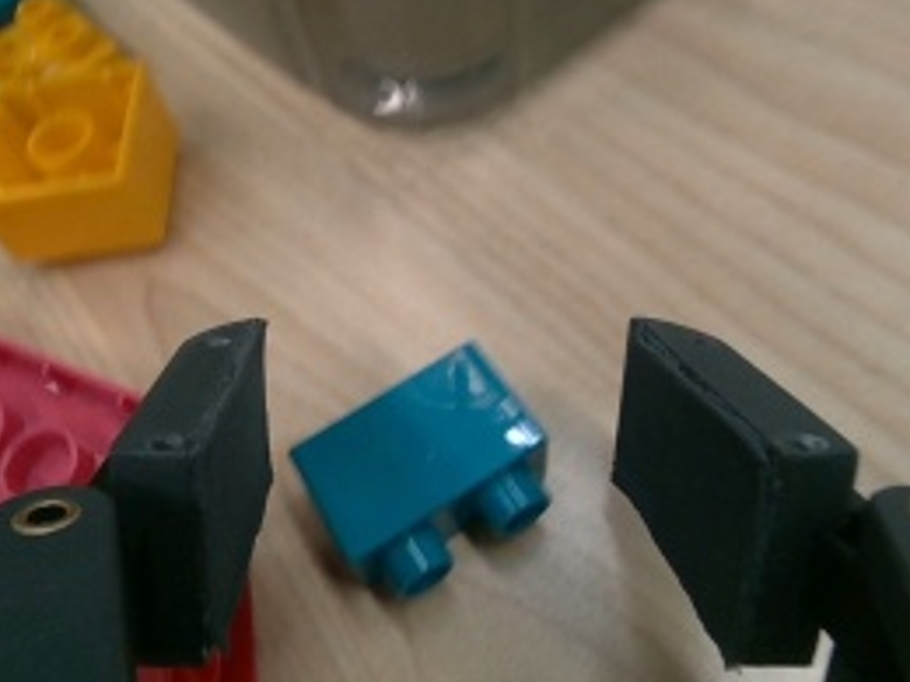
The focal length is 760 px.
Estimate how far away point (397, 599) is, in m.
0.110
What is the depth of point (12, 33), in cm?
18.2
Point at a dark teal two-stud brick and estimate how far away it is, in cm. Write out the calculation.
Position in the image: (425, 466)
Opposite edges: (334, 534), (531, 415)
Size in pixels = √((531 − 334)² + (534 − 415)²) = 230 px
Actual size ≈ 3.2 cm
Depth = focal length × actual size ÷ size in pixels = 760 × 3.2 ÷ 230 = 10.6 cm
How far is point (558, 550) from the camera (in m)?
0.109
